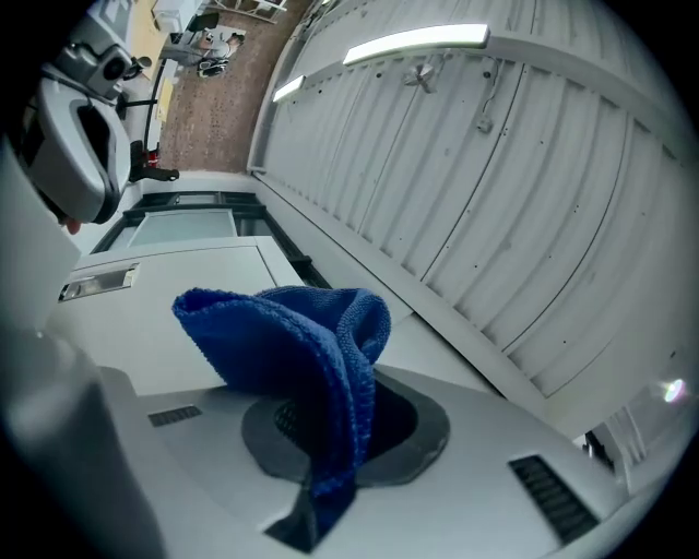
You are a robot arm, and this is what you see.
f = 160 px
Let me know the depth of point (213,182). Roughly is fine. Reply in plain English.
Answer: The distance between the lens and point (213,182) is 8 ft.
Check which of point (318,238) and point (496,341) is farther from the camera. Reply in plain English.
Answer: Between point (318,238) and point (496,341), the greater distance from the camera belongs to point (318,238).
Tell me how far into the scene point (447,275) sits, measured from the camera. Roughly is fine. Reply in plain English.
Answer: From the viewpoint of this photo, point (447,275) is 3 ft away.
Given point (482,285) and point (246,198), return the one closer to the camera. Reply in plain English.
Answer: Between point (246,198) and point (482,285), the nearer to the camera turns out to be point (482,285).
